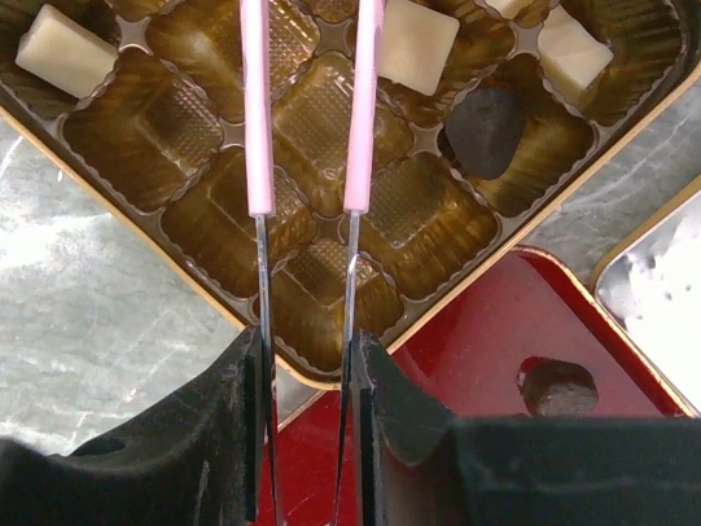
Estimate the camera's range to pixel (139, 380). approx. 26.4 centimeters
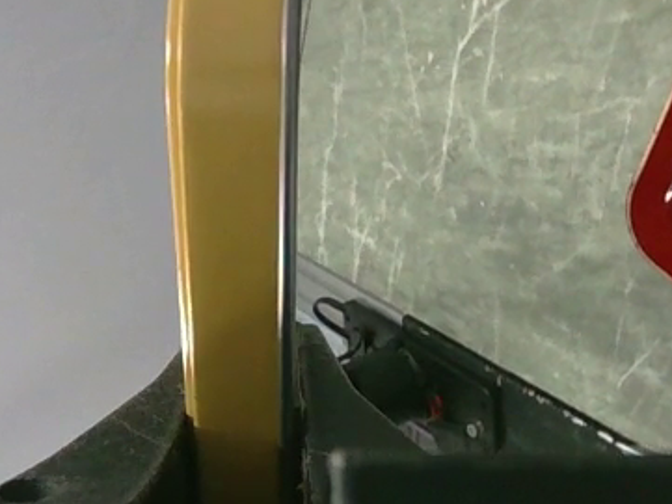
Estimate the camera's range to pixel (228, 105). approx. 8.5 centimeters
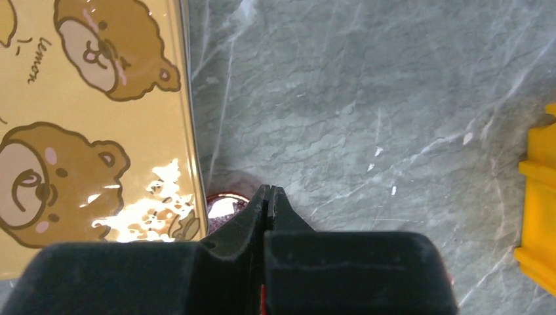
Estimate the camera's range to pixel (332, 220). approx. 25.0 centimeters
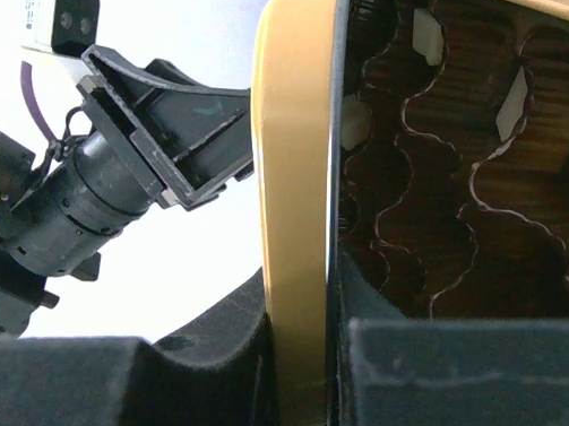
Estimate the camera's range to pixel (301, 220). approx. 8.4 centimeters
